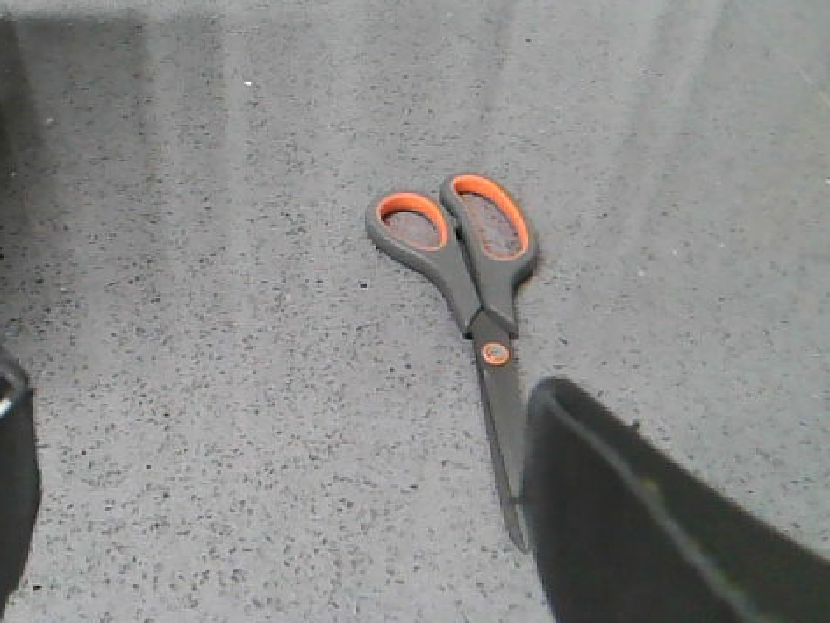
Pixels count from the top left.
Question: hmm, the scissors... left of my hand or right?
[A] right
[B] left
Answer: [A] right

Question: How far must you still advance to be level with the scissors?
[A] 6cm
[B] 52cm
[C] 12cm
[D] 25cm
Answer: [D] 25cm

